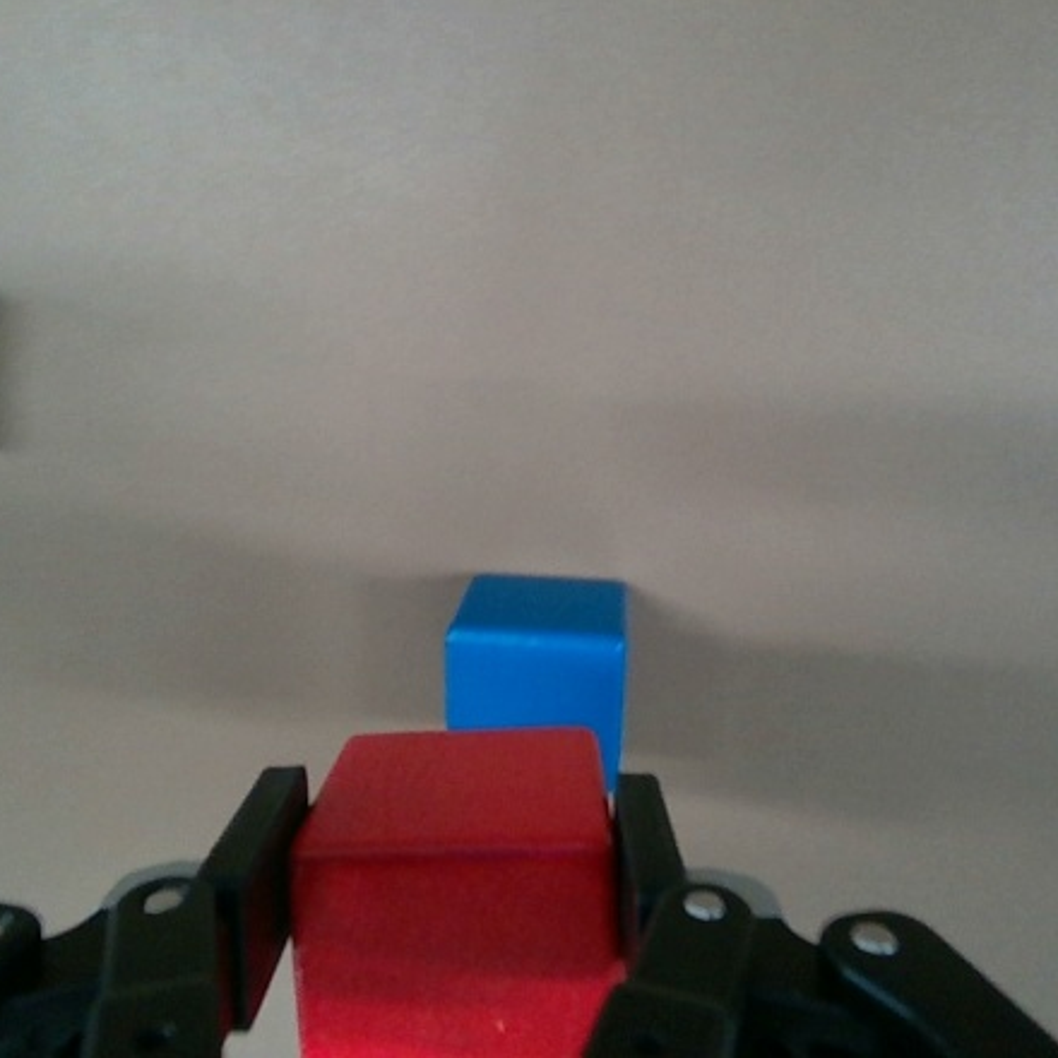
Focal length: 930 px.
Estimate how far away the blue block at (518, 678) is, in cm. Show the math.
Real span ≈ 4.9 cm
Endpoints: (448, 674), (624, 685)
Span in pixels = √((624 - 448)² + (685 - 674)²) = 176 px
Depth = focal length · real span / span in pixels = 930 · 4.9 / 176 = 25.9 cm
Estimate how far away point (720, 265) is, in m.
0.270
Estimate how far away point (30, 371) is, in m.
0.299
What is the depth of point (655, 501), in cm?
28.8
